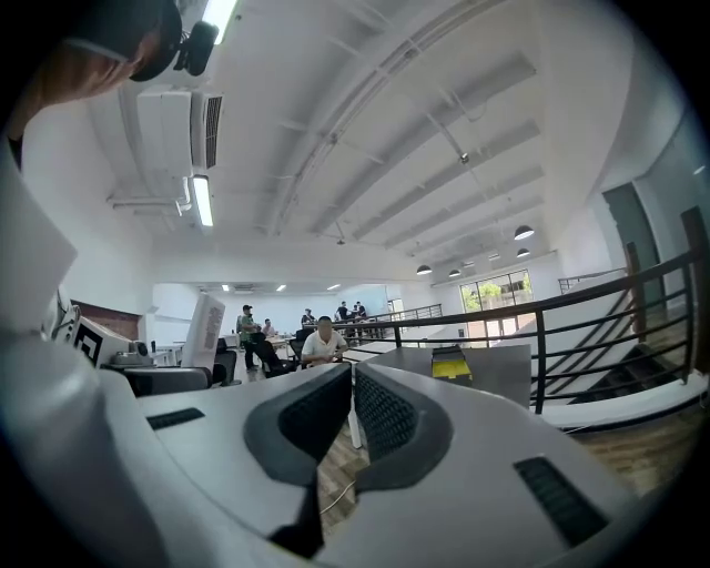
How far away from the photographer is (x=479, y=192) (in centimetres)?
394.9

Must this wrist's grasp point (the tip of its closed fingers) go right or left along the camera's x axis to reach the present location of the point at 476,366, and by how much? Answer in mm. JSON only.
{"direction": "right", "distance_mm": 781}

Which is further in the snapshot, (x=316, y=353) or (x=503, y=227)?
(x=503, y=227)

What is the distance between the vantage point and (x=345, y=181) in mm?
3354

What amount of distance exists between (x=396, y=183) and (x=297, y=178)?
2.389 m

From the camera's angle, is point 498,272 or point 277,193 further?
point 498,272

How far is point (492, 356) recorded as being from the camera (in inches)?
35.16

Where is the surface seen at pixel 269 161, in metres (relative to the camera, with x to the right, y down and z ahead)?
(-1.411, -2.102, 2.345)

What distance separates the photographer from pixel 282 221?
385.9 centimetres

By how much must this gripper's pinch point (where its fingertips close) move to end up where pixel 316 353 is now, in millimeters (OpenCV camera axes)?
(-440, 858, 1961)

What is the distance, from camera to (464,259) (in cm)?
712.0

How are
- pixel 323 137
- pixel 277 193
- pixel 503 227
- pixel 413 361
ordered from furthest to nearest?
pixel 503 227 → pixel 277 193 → pixel 323 137 → pixel 413 361

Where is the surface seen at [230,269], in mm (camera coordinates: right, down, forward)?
(-3354, -399, 4069)

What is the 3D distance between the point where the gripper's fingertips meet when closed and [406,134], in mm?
3582

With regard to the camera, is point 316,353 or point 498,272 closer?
point 316,353

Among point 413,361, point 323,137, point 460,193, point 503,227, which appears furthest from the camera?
point 503,227

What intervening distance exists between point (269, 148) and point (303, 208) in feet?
6.295

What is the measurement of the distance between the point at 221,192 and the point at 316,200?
84.01 inches

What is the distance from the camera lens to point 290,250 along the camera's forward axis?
502.1cm

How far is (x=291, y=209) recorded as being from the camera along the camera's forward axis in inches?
136.40

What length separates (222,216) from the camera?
333.0 centimetres

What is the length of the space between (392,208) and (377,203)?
0.568m

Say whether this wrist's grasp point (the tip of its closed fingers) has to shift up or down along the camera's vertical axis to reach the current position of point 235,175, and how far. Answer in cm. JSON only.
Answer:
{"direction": "up", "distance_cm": 202.2}

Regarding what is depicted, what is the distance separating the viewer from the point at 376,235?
6445mm

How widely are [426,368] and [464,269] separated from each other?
782.9 centimetres

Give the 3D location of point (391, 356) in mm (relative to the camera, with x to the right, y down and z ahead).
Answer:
(407, 747, 1605)

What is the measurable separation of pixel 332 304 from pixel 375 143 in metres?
6.441
